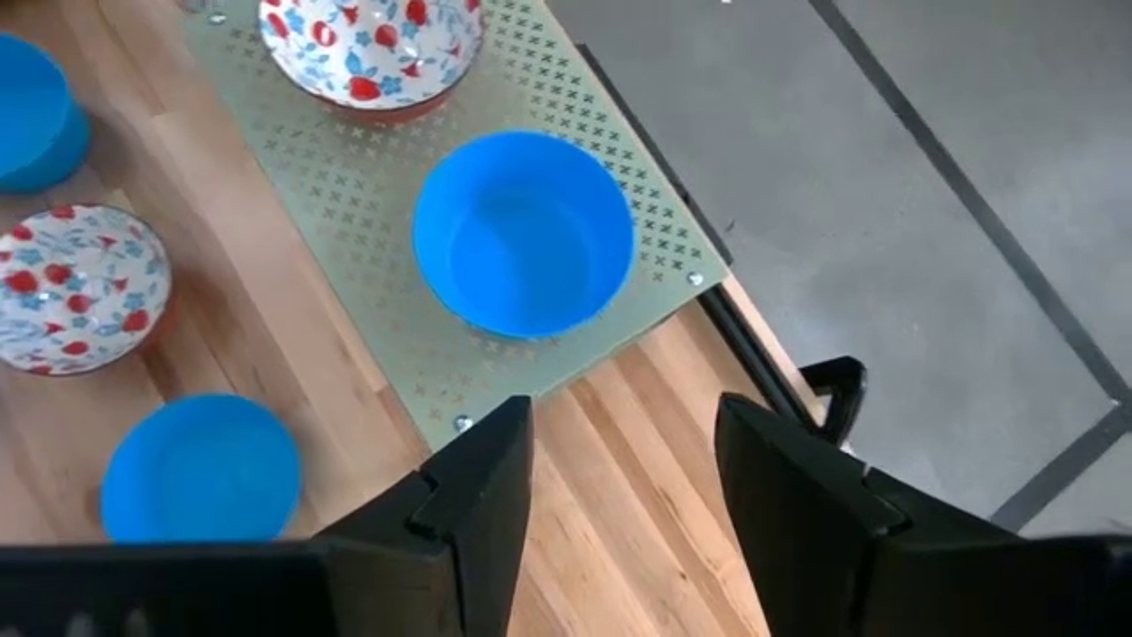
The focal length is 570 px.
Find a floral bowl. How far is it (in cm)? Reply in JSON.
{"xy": [375, 53], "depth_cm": 34.8}
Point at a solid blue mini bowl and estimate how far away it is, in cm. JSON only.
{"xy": [202, 475], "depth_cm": 41.0}
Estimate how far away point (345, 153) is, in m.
0.353
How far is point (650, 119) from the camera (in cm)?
156.8
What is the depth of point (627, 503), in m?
0.465
